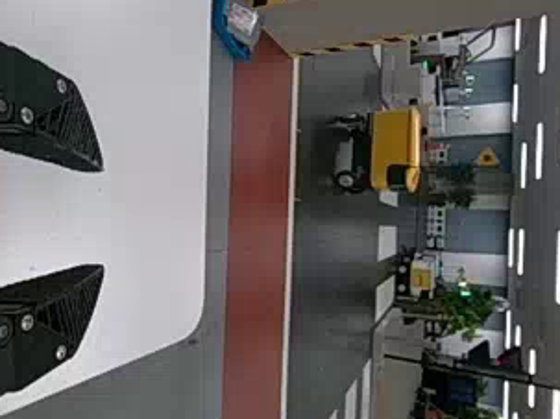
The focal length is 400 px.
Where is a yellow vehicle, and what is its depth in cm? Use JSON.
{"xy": [381, 150], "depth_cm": 368.5}
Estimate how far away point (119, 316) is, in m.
0.36
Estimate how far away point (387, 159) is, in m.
3.65
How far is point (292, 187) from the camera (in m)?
2.98
